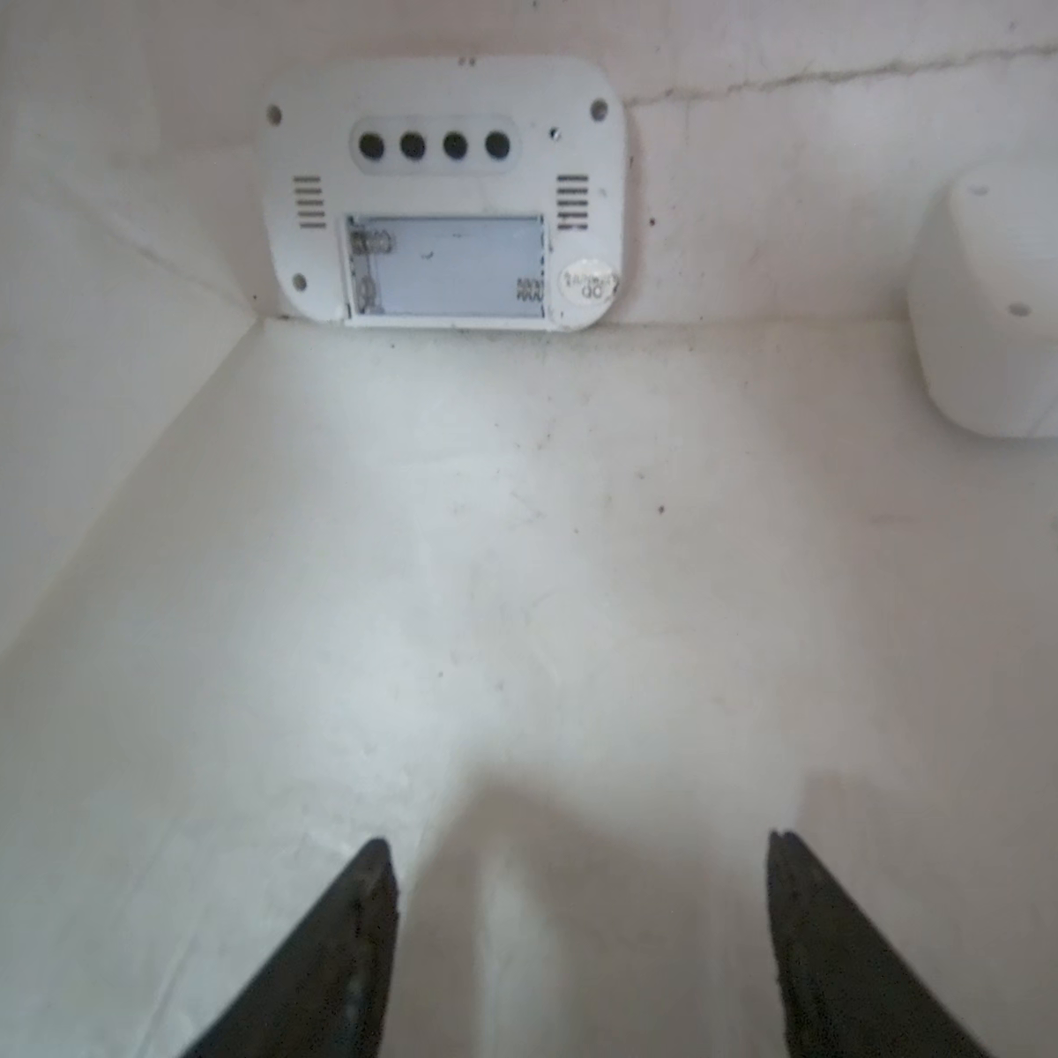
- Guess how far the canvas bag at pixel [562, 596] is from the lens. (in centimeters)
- The canvas bag at pixel [562, 596] sits about 13.7cm away.
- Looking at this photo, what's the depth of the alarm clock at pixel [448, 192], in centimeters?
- Looks like 15.9cm.
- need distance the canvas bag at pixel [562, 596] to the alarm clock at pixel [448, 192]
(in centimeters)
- Roughly 10.6cm in a straight line.
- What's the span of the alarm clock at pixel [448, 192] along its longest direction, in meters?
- It comes to about 0.101m.
